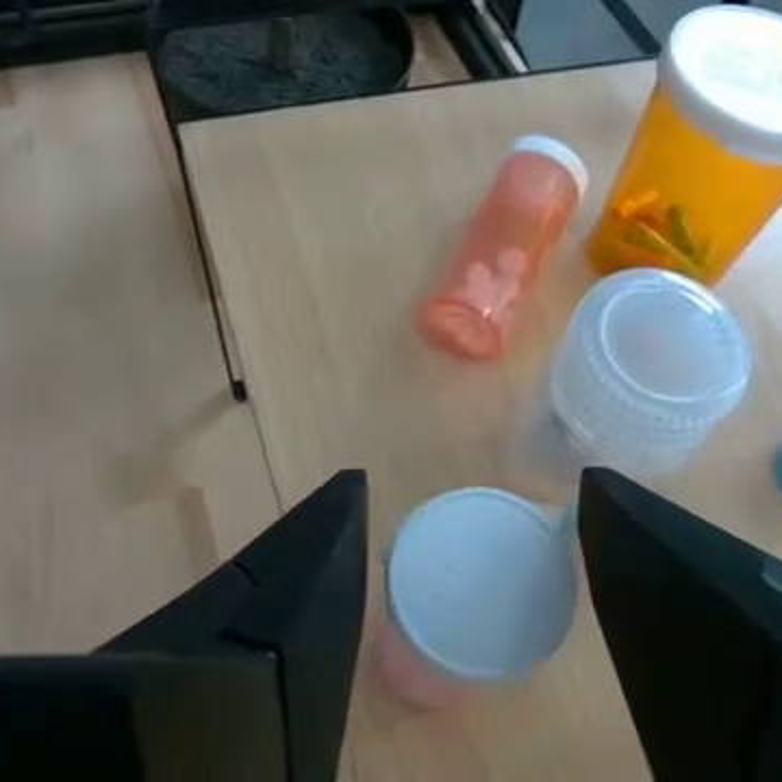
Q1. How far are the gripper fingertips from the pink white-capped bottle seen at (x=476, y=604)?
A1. 0.02 m.

